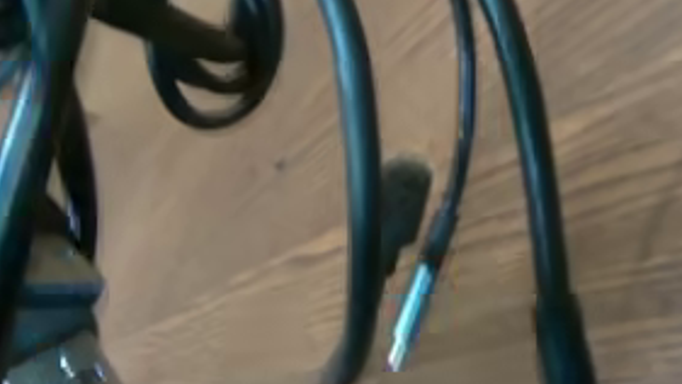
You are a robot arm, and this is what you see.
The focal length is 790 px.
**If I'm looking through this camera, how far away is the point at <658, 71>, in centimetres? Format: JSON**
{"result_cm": 26.5}

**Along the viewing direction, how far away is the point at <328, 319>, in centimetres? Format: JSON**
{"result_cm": 39.7}

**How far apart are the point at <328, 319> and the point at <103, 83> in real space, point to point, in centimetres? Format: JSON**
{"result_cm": 73.7}

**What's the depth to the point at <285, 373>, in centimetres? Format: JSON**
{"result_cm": 41.3}

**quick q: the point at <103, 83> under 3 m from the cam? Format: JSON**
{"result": true}

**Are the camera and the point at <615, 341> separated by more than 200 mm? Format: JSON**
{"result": true}

